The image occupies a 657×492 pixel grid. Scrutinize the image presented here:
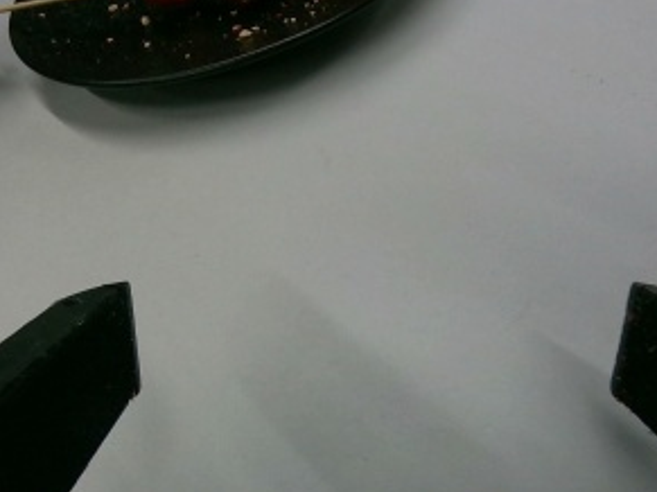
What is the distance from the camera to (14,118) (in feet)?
0.72

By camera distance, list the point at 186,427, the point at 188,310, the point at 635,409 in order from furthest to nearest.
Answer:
1. the point at 188,310
2. the point at 186,427
3. the point at 635,409

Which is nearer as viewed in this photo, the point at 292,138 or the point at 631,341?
the point at 631,341

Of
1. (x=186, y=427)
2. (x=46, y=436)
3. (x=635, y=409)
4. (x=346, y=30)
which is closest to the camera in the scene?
(x=46, y=436)

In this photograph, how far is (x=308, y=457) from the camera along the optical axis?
109mm

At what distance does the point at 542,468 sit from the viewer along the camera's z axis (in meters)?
0.10

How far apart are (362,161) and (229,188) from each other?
1.78 inches

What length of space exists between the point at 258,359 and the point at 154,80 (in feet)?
0.34

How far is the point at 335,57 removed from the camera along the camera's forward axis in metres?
0.19

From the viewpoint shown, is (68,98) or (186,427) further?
(68,98)

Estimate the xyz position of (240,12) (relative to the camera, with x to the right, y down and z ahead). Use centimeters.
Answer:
(-3.7, -9.9, 20.9)

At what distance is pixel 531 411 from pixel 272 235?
0.08m

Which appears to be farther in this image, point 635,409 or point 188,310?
point 188,310

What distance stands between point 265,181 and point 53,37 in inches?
5.26

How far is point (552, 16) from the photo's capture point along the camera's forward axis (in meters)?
0.18

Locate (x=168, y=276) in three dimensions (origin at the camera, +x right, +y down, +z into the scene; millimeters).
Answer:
(-48, 9, 148)

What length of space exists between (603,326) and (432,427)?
0.151 ft

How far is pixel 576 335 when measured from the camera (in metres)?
0.11

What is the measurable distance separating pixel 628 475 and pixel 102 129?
0.20 m

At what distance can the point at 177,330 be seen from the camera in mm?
136

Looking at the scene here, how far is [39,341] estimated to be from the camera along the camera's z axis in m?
0.07

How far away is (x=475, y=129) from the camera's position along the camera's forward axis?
15.6 cm

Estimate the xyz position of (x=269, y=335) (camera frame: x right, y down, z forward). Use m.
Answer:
(-0.015, 0.024, 0.129)
